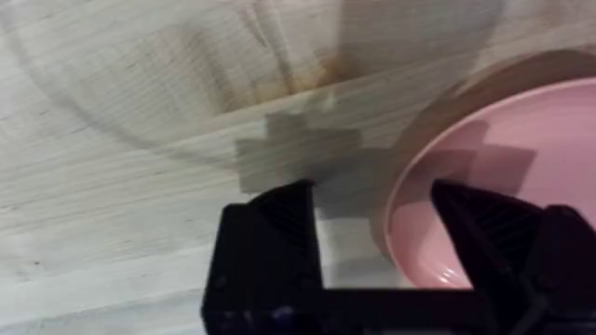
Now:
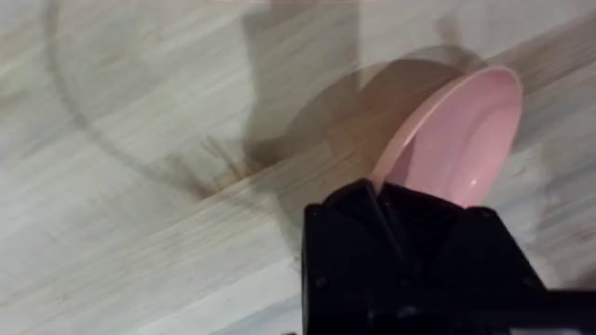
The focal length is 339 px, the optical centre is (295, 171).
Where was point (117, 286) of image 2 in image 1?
[87, 209]
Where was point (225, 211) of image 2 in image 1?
[257, 138]
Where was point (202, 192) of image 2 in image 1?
[228, 100]
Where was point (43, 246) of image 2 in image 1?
out of view
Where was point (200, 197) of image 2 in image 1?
[223, 108]
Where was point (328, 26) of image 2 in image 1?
out of view
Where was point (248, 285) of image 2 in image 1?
hidden
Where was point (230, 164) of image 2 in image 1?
[283, 63]
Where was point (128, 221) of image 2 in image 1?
[109, 122]
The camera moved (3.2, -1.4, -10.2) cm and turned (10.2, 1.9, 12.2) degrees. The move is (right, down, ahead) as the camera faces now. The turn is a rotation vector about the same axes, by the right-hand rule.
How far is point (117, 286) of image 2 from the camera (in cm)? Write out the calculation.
Match in image 1: (87, 209)
Lens distortion: small
Corrected for the turn = (87, 209) rotated by (-10.2, -1.9, -12.2) degrees = (81, 322)
Disparity in x = 81 - 117 = -36 px
Pixels from centre = 81 - 295 = -214 px
Depth = (focal length · move right - pixels from centre · move ahead) / disparity = (339 · 3.2 - (-214) · (-10.2)) / (-36) = (1084.8 - 2182.8) / (-36) = -1098 / (-36) = 30.5 cm
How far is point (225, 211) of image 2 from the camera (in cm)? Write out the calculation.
Match in image 1: (257, 138)
Lens distortion: small
Corrected for the turn = (257, 138) rotated by (-10.2, -1.9, -12.2) degrees = (246, 208)
Disparity in x = 246 - 225 = 21 px
Pixels from centre = 246 - 295 = -49 px
Depth = (focal length · move right - pixels from centre · move ahead) / disparity = (339 · 3.2 - (-49) · (-10.2)) / 21 = (1084.8 - 499.8) / 21 = 585 / 21 = 27.9 cm
